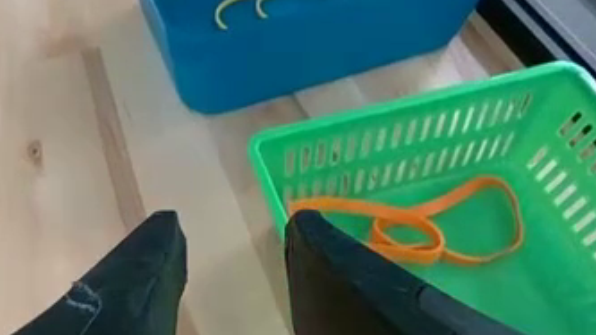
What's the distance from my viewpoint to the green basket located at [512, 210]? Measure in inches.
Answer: 11.4 in
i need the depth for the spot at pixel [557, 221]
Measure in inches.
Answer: 11.4 in
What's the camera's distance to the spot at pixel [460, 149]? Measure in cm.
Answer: 29.0 cm
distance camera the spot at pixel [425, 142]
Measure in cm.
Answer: 27.6 cm
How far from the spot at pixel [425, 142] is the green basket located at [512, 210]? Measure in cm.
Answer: 5.3 cm
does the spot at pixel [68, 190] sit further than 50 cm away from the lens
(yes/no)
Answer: no
